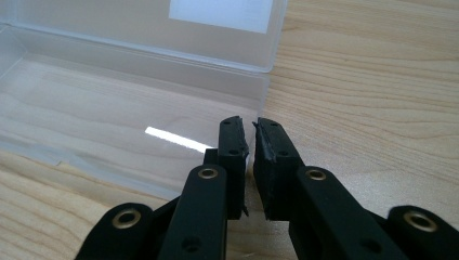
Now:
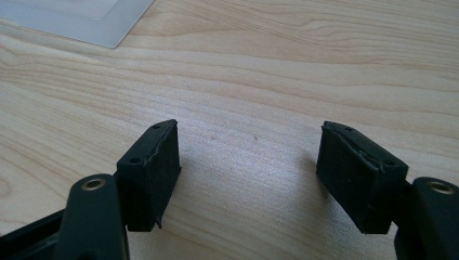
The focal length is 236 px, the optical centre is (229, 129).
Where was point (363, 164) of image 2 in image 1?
on the gripper
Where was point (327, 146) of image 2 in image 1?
on the gripper
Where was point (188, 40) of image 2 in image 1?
hidden
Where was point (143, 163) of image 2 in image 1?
on the gripper
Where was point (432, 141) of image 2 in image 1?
out of view
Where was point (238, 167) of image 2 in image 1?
out of view
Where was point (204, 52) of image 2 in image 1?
hidden
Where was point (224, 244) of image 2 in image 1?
out of view
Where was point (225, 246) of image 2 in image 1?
out of view
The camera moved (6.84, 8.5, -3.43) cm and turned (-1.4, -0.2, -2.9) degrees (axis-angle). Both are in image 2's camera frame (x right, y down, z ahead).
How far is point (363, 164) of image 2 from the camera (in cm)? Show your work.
In image 1: it moves with the camera, so can't triangulate
Estimated depth ~ 6.8 cm
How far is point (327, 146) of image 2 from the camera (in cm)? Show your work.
In image 1: it moves with the camera, so can't triangulate
Estimated depth ~ 8.7 cm
